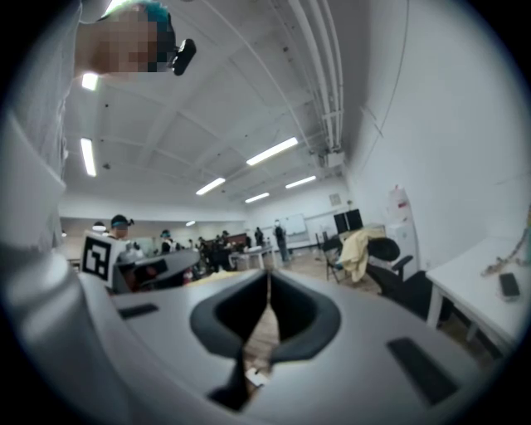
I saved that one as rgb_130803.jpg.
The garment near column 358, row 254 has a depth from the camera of 0.56 m.
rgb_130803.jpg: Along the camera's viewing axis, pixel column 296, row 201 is 6.06 m out.
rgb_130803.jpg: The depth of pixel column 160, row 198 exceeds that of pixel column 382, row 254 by 3.12 m.
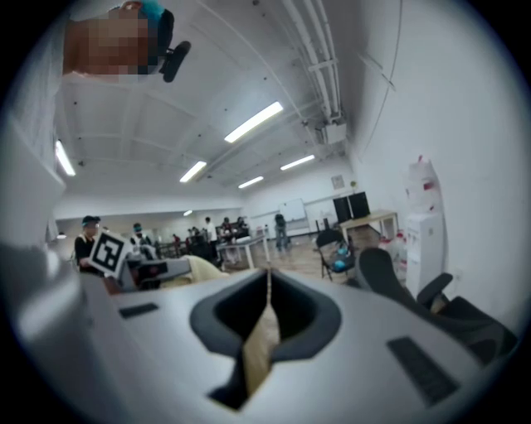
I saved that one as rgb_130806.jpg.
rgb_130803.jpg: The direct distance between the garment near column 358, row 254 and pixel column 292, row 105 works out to 2.90 m.
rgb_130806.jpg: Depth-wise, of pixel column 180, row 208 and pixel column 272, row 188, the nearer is pixel column 180, row 208.
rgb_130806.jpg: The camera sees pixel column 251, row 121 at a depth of 1.87 m.
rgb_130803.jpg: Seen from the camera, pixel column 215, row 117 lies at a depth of 2.24 m.
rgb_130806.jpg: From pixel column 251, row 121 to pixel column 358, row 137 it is 2.44 m.
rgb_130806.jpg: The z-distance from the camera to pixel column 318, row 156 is 4.65 m.
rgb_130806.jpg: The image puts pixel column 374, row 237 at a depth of 2.75 m.
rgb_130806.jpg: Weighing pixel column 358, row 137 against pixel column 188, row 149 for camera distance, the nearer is pixel column 358, row 137.
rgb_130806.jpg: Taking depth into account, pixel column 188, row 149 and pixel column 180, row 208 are 2.18 m apart.
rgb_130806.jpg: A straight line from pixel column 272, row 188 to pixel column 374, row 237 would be 4.50 m long.
